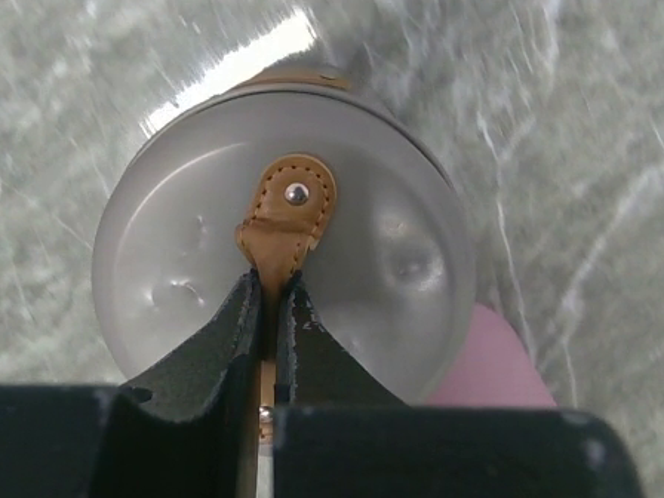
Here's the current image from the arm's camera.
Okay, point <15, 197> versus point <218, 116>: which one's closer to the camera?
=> Point <218, 116>.
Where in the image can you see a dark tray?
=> Not in frame.
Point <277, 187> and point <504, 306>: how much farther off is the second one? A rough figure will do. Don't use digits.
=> Nineteen centimetres.
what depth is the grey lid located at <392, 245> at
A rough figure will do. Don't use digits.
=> Sixteen centimetres.
